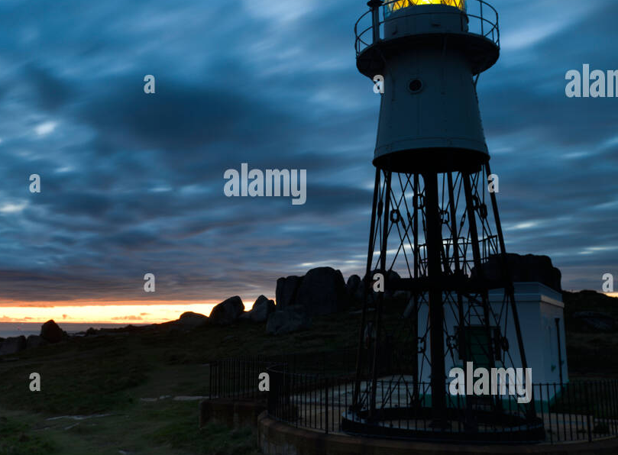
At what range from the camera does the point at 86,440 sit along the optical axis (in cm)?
1754

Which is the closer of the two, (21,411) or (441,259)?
(441,259)

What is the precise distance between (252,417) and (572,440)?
8.16 m

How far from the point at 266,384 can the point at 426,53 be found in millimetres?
11824

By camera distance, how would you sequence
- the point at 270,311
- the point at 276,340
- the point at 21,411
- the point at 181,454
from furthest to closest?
1. the point at 270,311
2. the point at 276,340
3. the point at 21,411
4. the point at 181,454

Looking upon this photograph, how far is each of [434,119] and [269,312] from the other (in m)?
47.0

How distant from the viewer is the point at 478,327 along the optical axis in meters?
16.3

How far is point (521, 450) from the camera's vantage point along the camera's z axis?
10.8 m

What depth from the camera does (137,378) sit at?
103 feet

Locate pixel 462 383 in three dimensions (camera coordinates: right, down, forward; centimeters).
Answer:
(386, 396, 1569)

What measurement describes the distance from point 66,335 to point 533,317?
60.3m

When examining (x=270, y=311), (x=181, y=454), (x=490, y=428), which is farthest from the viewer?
(x=270, y=311)

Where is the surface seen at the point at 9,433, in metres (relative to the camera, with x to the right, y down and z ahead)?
(-9.33, 6.42, 18.26)

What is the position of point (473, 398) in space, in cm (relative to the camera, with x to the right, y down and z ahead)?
(463, 484, 1760)

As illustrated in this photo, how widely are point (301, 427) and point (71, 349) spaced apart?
44705mm

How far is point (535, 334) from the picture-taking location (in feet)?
61.5

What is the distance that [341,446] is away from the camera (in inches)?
453

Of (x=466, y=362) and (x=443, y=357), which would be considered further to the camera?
(x=466, y=362)

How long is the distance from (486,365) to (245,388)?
9.46 metres

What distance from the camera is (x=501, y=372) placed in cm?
1689

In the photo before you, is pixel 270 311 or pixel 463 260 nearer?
pixel 463 260

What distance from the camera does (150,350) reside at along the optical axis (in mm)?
45581

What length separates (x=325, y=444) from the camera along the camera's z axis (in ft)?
38.6
